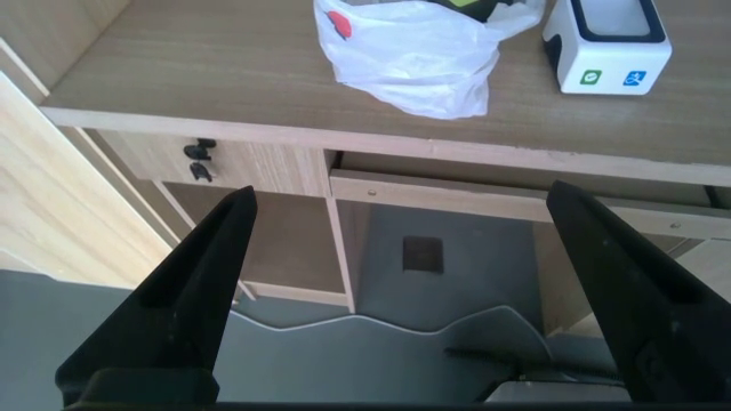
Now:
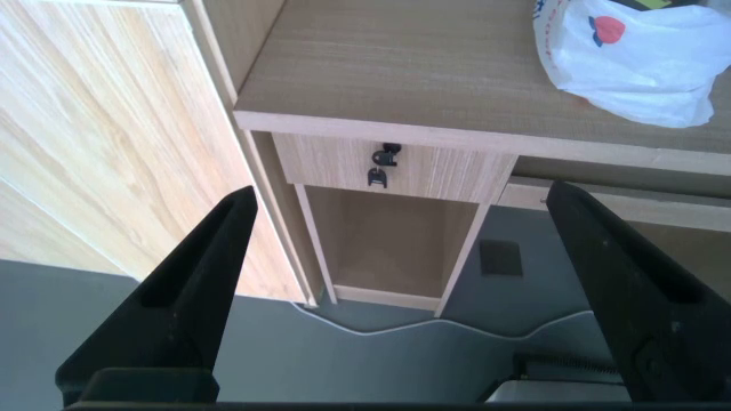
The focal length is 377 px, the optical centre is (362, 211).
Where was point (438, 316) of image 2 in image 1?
[353, 312]
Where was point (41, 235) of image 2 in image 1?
out of view
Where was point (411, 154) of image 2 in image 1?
[228, 149]
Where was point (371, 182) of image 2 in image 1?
[197, 176]
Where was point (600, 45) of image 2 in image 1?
[344, 38]
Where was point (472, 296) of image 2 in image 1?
[388, 292]
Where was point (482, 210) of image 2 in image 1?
[330, 204]
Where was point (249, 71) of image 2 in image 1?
[69, 68]
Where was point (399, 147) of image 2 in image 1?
[214, 142]
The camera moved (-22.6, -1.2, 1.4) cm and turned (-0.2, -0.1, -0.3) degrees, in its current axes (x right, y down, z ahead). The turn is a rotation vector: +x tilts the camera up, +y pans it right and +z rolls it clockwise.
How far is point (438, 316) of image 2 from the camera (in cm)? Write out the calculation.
Match in image 1: (353, 312)
Lens distortion: small
With the camera's turn undone = (353, 312) rotated by (0.2, 0.1, 0.3) degrees = (353, 311)
Disparity in x = 353 - 438 = -85 px
Pixels from centre = 353 - 362 = -9 px
Depth = (focal length * move right - pixels from centre * move ahead) / disparity = (377 * (-22.6) - (-9) * 1.4) / (-85) = (-8520.2 - (-12.6)) / (-85) = -8507.6 / (-85) = 100.1 cm
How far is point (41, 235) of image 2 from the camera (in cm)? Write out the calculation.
Match in image 1: out of view, so can't triangulate
Estimated depth ≈ 82.9 cm
